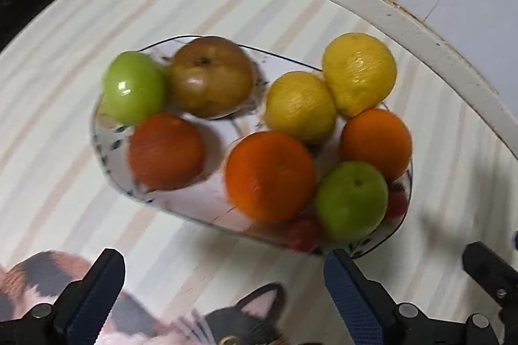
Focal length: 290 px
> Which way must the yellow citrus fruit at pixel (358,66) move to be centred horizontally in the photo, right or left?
left
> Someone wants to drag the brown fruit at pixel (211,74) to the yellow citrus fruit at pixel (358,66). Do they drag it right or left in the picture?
right
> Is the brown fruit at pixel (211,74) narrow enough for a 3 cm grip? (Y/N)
N
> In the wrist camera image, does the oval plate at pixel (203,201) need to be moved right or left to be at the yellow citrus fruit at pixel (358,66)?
right
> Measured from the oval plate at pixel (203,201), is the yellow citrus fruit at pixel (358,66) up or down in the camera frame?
up
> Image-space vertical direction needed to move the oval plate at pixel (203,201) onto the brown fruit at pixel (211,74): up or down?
up
